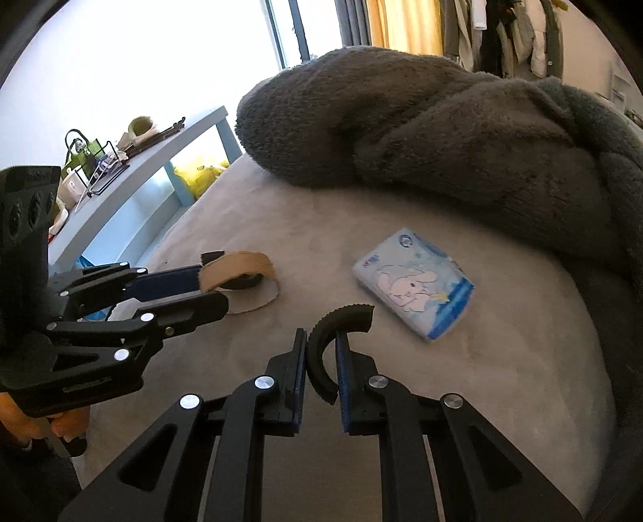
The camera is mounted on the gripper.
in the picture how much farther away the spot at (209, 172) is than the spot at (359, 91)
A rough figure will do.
That's about 897 millimeters.

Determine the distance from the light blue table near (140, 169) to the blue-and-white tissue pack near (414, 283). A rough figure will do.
Just about 645 millimeters.

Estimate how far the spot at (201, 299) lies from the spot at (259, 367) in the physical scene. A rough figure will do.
Around 53 millimeters.

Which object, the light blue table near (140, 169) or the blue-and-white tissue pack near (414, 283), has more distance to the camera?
Farther: the light blue table

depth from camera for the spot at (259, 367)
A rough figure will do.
Maybe 138 millimeters.

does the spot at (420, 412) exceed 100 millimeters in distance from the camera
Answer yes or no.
no

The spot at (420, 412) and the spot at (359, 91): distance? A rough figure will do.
I get 201 millimeters.

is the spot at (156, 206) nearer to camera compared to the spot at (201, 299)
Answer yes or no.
no

